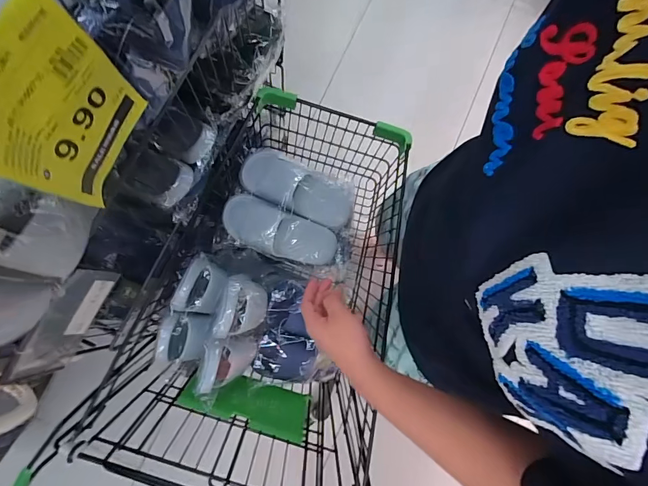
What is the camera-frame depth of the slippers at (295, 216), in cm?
86.9
